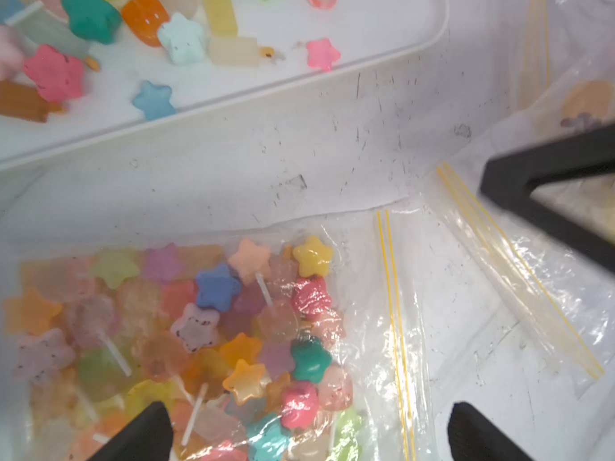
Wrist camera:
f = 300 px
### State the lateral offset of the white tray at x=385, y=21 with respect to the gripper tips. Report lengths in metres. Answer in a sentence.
Taken left-right from the claw, the white tray at x=385, y=21 is located 0.048 m to the right.

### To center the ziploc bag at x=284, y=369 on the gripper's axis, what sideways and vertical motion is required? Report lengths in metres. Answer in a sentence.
In the gripper frame, pointing the fingers straight at the ziploc bag at x=284, y=369 calls for a shift of 0.017 m to the left and 0.041 m down.

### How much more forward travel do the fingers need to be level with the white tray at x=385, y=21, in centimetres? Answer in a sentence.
The white tray at x=385, y=21 lies ahead of the gripper tips, along the gripper axis, by 18.4 cm.

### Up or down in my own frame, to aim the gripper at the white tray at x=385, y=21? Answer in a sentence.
To aim directly at the white tray at x=385, y=21, the end effector must shift, in its own frame, up.

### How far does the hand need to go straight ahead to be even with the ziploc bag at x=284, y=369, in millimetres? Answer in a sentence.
The forward offset of the ziploc bag at x=284, y=369 from the gripper's fingertips along the gripper's pointing direction is 57 mm.

